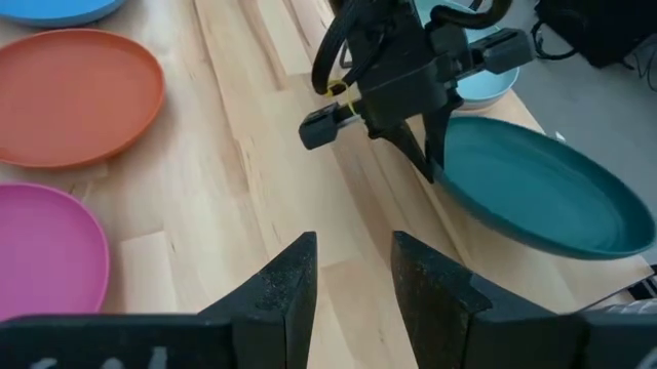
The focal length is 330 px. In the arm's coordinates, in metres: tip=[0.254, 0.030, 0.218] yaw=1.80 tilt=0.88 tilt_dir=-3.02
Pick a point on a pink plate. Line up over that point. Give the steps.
Pink plate: at (53, 241)
Spot straight below the gripper: (303, 330)
Gap right in the picture ≈ -0.241 m
Gap up in the picture ≈ 0.071 m
Picture right, in the arm's axes = (cos(yaw), sin(yaw)) = (cos(1.80), sin(1.80)) = (-0.227, 0.974)
Picture up, in the arm's axes = (-sin(yaw), cos(yaw)) = (-0.974, -0.227)
Move = gap right * picture right + gap up * picture up = -0.241 * (-0.227, 0.974) + 0.071 * (-0.974, -0.227) = (-0.014, -0.251) m
Goal = tip + move = (0.254, 0.030) + (-0.014, -0.251) = (0.240, -0.221) m
Distance to move = sqrt((-0.014)^2 + (-0.251)^2) = 0.251 m
Lined up before the move (within 0.02 m)? 0.251 >= 0.02, so no
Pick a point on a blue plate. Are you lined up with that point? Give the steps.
Blue plate: at (526, 183)
Spot straight below the gripper: (303, 330)
Gap right in the picture ≈ 0.222 m
Gap up in the picture ≈ 0.136 m
Picture right, in the arm's axes = (cos(yaw), sin(yaw)) = (cos(1.80), sin(1.80)) = (-0.227, 0.974)
Picture up, in the arm's axes = (-sin(yaw), cos(yaw)) = (-0.974, -0.227)
Move = gap right * picture right + gap up * picture up = 0.222 * (-0.227, 0.974) + 0.136 * (-0.974, -0.227) = (-0.183, 0.185) m
Goal = tip + move = (0.254, 0.030) + (-0.183, 0.185) = (0.071, 0.215) m
Distance to move = sqrt((-0.183)^2 + 0.185^2) = 0.260 m
Lined up (within 0.02 m)? 0.260 >= 0.02, so no
